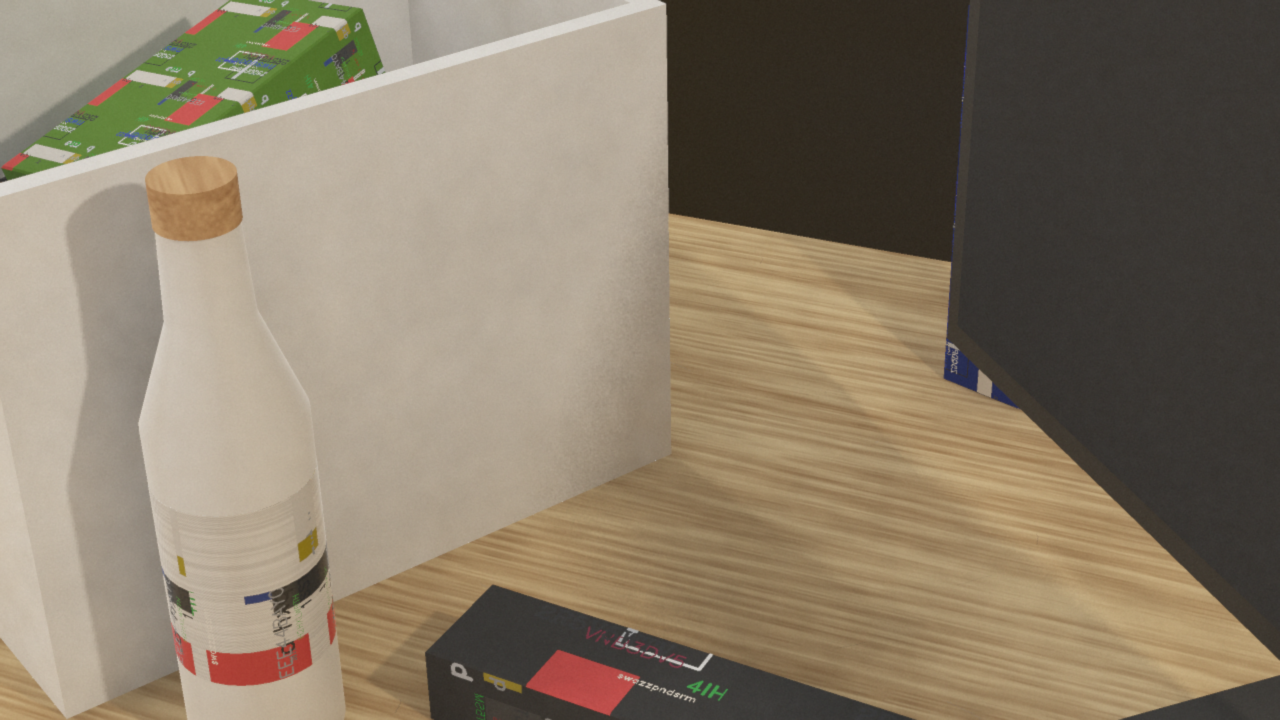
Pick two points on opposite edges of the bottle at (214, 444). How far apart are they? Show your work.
True size ≈ 5.9 cm
Edge pixels: (143, 453), (313, 432)
Size in the image = √((313 − 143)² + (453 − 432)²) = 171 px
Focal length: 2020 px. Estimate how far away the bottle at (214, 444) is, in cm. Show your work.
Distance = focal length × true size ÷ size in the image = 2020 × 5.9 ÷ 171 = 69.7 cm
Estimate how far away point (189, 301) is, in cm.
67.5
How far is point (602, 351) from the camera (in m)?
0.888
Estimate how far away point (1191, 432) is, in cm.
70.7
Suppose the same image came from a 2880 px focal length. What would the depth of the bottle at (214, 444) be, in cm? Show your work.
Distance = focal length × true size ÷ size in the image = 2880 × 5.9 ÷ 171 = 99.4 cm
